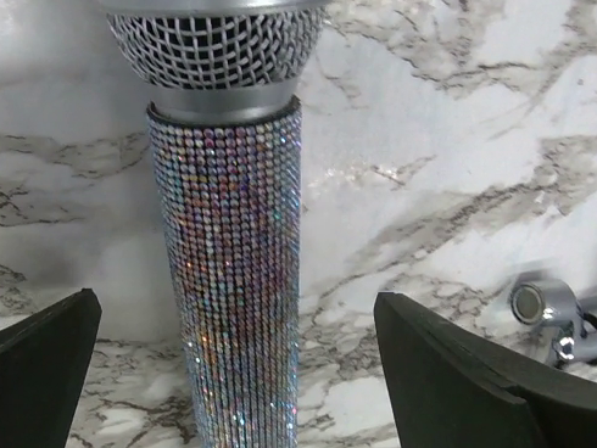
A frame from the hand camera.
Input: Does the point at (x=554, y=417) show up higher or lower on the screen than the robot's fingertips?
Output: Lower.
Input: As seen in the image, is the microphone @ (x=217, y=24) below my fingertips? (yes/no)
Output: No.
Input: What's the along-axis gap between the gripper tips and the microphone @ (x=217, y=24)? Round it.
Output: About 1 cm.
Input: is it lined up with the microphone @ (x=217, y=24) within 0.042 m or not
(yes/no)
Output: no
